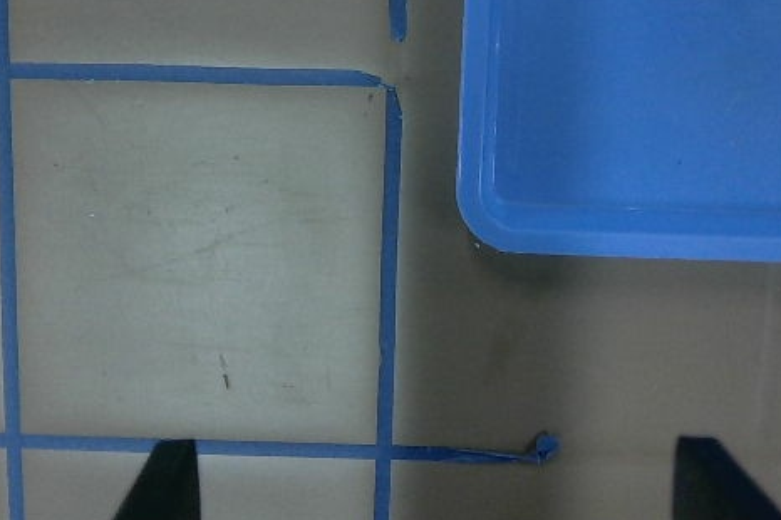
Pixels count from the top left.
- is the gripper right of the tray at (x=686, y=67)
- No
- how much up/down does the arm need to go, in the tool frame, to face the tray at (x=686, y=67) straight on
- Up 0.082 m
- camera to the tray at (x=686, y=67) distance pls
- 0.469 m
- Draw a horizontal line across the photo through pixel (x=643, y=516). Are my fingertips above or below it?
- Above
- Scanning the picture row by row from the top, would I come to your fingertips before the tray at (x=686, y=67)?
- No
